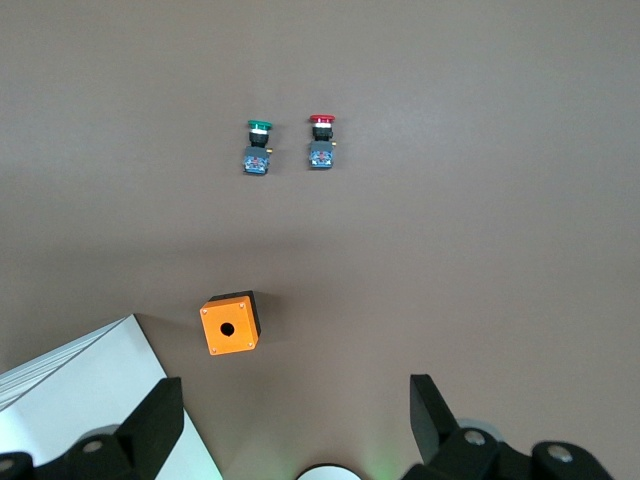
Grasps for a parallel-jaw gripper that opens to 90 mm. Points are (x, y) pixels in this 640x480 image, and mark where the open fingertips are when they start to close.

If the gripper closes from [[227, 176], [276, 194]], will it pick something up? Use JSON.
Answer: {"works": false, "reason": "misses"}

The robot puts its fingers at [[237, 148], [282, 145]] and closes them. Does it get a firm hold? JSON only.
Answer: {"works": true}

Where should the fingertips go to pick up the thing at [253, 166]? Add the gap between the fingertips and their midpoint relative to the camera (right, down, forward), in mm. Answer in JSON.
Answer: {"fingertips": [[242, 145], [278, 150]], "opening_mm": 56, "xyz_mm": [-95, -144, 598]}

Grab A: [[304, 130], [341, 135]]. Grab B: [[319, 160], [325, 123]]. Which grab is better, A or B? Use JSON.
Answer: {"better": "A", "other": "too_narrow"}

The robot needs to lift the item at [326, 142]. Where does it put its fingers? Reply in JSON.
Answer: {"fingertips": [[304, 141], [340, 142]]}

